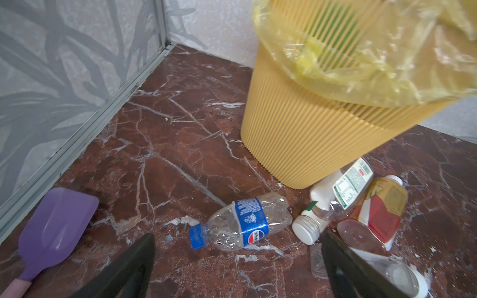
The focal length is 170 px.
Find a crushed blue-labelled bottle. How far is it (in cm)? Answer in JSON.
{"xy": [259, 216], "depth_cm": 25.3}
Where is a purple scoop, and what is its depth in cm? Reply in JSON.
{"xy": [53, 230], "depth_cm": 22.6}
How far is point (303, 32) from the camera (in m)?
0.159
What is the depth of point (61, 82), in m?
0.314
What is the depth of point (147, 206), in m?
0.274
